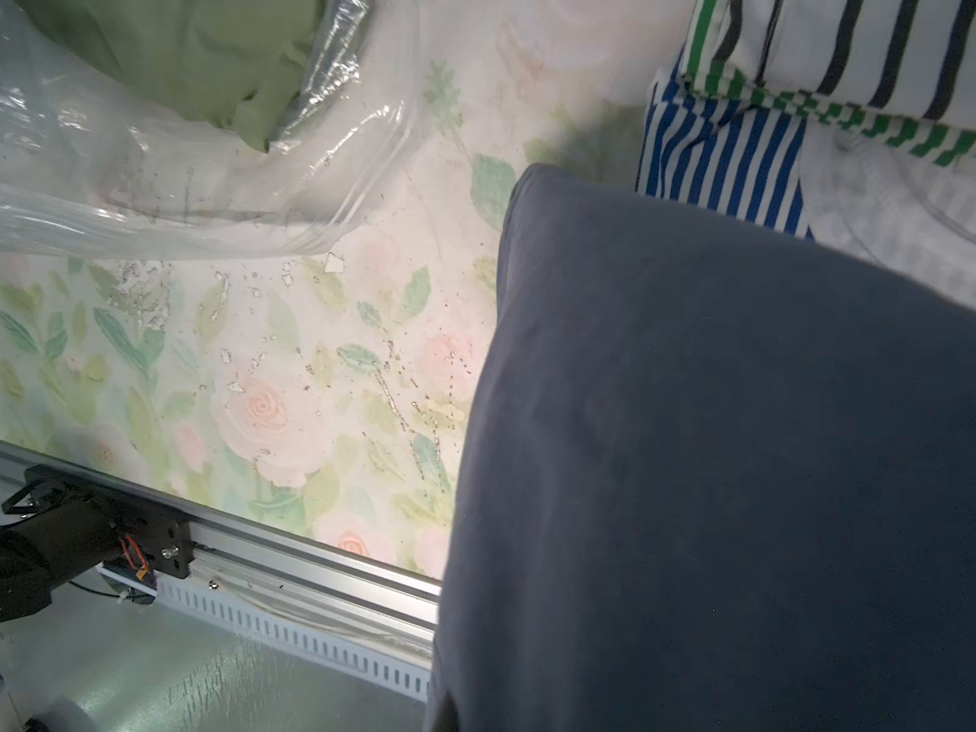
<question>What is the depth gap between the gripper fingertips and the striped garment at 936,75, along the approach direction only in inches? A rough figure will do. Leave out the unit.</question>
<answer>4</answer>
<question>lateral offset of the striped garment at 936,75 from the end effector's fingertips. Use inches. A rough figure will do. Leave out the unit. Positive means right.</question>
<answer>+6</answer>
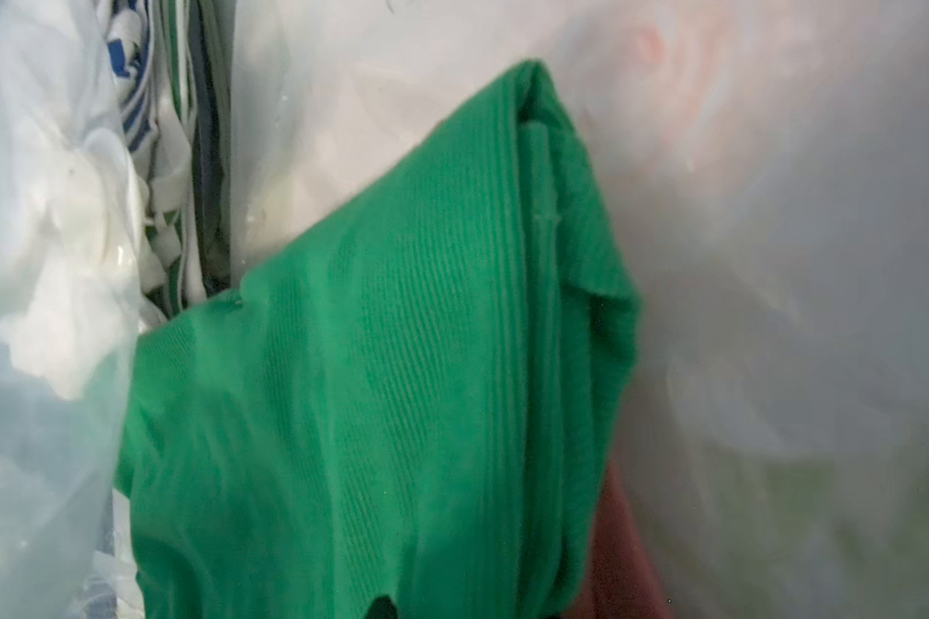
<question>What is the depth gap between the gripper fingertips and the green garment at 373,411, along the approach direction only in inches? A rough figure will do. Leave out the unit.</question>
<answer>1</answer>
